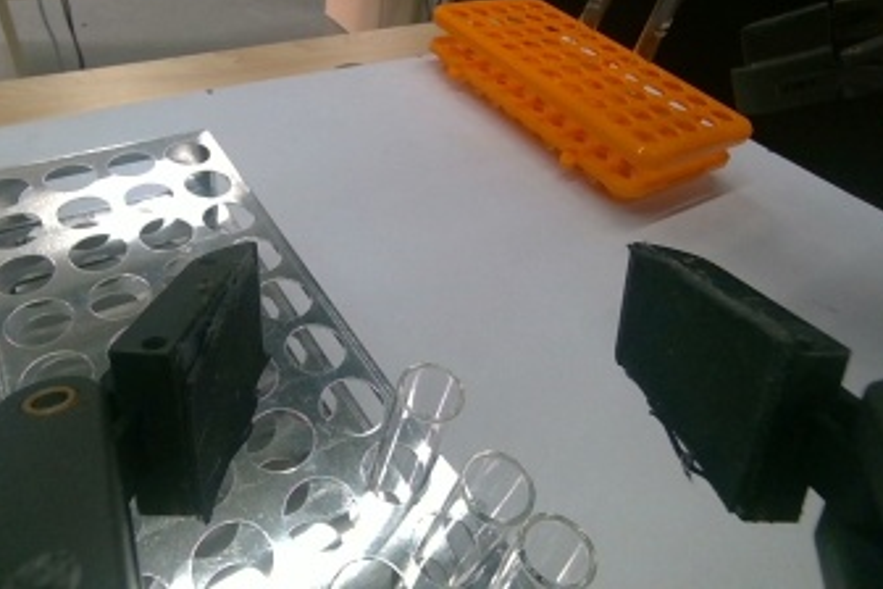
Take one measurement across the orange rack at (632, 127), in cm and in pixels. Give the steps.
Physical span ≈ 24.2 cm
Edge pixels: (437, 13), (702, 170)
Span in the image = sqrt((702 - 437)^2 + (170 - 13)^2) = 308 px
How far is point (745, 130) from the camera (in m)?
0.399
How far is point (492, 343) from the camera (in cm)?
29.0
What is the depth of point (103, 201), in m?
0.215
